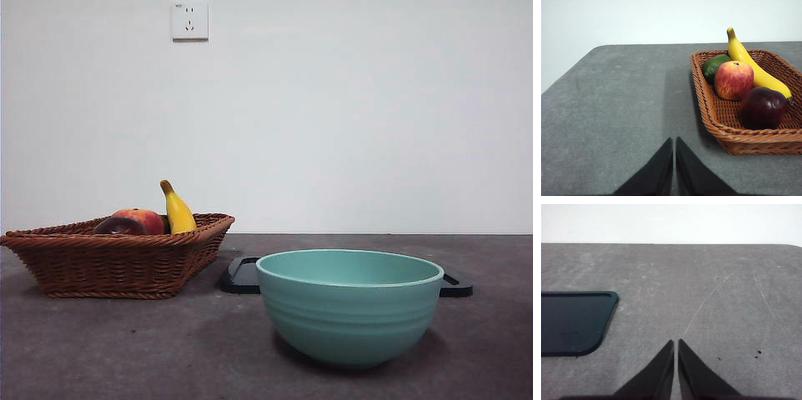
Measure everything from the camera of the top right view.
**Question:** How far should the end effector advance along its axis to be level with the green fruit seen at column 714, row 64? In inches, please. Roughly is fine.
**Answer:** 11 inches

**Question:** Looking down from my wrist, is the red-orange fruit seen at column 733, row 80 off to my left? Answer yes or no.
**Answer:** no

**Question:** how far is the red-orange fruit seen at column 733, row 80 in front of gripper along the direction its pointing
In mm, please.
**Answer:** 206 millimetres

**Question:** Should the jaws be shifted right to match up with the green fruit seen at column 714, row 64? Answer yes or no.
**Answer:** yes

